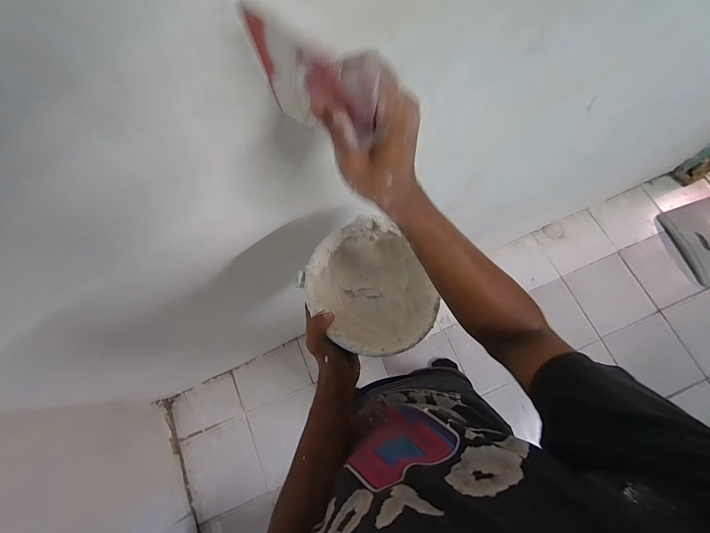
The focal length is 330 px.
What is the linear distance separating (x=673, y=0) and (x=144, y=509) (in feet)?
7.389

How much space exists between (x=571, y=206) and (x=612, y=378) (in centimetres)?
78.0

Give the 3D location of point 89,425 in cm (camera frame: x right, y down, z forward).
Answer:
(-67.7, 40.4, 84.3)

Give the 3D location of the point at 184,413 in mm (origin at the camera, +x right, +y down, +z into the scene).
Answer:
(-661, 570, 1279)

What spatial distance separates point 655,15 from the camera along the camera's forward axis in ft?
3.627

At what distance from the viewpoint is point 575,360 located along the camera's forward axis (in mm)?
1405

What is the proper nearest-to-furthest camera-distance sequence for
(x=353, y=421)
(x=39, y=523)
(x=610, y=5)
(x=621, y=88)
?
1. (x=353, y=421)
2. (x=39, y=523)
3. (x=610, y=5)
4. (x=621, y=88)

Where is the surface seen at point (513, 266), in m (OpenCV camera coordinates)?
(0.709, 0.001, 1.483)

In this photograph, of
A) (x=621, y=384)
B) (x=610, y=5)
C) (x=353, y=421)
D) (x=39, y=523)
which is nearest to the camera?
(x=353, y=421)

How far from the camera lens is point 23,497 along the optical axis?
611 mm

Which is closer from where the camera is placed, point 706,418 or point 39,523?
point 39,523

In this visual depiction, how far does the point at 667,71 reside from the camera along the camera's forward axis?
118.1cm

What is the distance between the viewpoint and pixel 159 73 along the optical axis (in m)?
0.550

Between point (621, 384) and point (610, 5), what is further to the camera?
point (621, 384)

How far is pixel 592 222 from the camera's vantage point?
1446 millimetres

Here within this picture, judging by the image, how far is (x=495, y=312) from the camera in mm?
365

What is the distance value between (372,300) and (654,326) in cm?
151.7

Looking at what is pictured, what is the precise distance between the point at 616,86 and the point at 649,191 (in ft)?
1.588

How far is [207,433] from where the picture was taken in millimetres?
1260

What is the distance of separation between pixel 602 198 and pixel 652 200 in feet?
0.665

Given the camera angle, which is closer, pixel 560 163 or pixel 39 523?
pixel 39 523

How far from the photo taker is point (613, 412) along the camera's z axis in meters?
1.443

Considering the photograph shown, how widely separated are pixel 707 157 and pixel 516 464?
1799mm
